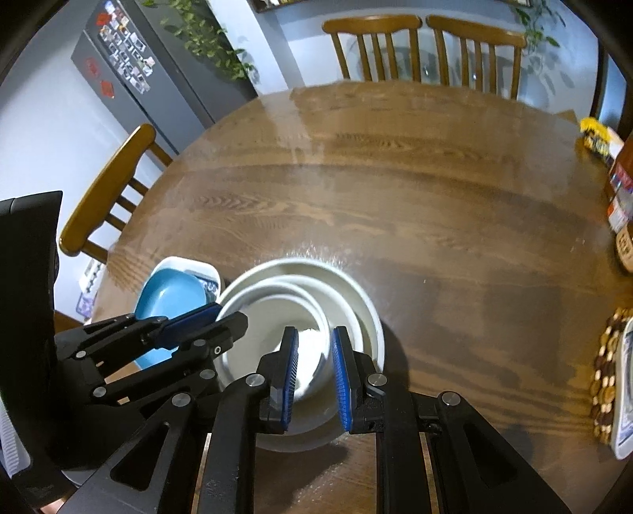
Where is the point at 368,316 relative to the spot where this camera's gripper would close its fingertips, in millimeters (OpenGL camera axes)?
(34, 7, -26)

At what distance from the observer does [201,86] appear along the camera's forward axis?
89.5 centimetres

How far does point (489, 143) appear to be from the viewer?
0.255 metres

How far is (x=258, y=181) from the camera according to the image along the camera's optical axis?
347 millimetres

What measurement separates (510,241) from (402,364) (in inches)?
6.72

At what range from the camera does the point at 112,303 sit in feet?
1.133

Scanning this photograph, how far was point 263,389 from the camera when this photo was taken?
7.5 centimetres

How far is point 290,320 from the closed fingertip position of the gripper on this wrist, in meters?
0.041

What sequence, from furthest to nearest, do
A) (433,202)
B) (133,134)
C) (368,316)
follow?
(133,134), (433,202), (368,316)

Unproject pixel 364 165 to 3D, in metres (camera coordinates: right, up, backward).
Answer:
(0.067, 0.140, -0.296)

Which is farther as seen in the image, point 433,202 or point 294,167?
point 294,167

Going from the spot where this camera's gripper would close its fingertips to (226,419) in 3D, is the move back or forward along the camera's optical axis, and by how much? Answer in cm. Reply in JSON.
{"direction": "back", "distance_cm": 7.1}

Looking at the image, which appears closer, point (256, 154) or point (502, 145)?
point (502, 145)

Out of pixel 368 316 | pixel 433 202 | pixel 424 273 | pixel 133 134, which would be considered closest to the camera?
pixel 368 316

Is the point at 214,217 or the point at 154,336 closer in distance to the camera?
the point at 154,336

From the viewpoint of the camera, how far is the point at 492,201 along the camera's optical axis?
0.715 feet

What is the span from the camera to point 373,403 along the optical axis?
7.1cm

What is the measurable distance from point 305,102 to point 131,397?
56.9 cm

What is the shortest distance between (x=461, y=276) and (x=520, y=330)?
0.080m

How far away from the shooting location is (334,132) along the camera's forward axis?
1.156 ft

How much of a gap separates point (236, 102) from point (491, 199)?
4.765 feet

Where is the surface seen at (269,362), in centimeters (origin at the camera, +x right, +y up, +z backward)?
(-1.8, -3.7, -9.1)

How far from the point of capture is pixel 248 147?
16.19 inches

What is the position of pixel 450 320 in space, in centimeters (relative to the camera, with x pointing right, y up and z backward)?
(11.7, -4.3, -18.4)

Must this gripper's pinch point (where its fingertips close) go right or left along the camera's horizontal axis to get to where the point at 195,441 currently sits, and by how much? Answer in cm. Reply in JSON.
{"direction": "left", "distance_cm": 4.0}

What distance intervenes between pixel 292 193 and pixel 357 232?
0.112m

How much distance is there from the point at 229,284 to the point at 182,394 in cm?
21.2
